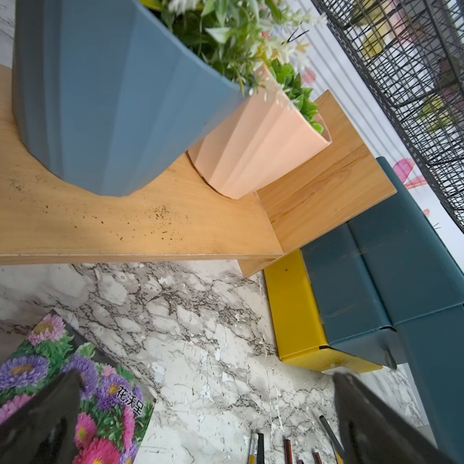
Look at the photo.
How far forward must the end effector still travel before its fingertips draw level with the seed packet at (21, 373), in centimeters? Still 5.0cm.
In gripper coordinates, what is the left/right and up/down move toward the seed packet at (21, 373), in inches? The gripper should go 4.5in to the left and 2.3in down.
